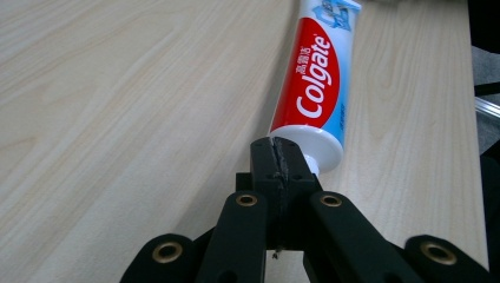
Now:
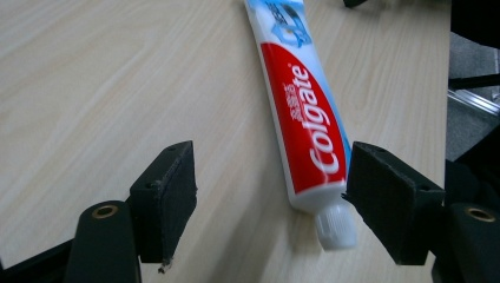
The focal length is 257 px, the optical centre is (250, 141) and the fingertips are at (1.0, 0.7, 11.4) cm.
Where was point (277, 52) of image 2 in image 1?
[309, 24]
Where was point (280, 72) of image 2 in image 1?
[303, 38]
